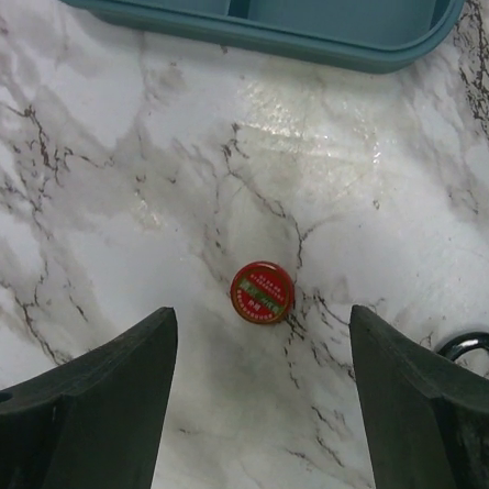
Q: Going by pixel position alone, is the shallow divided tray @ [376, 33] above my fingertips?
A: Yes.
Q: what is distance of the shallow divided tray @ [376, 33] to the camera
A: 169 millimetres or so.
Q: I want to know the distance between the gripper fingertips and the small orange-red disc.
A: 28 millimetres from the fingertips.
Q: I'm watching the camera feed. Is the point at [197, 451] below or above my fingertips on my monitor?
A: In the picture, the point at [197, 451] is below the fingertips.
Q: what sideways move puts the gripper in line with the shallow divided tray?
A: Around 45 millimetres right.
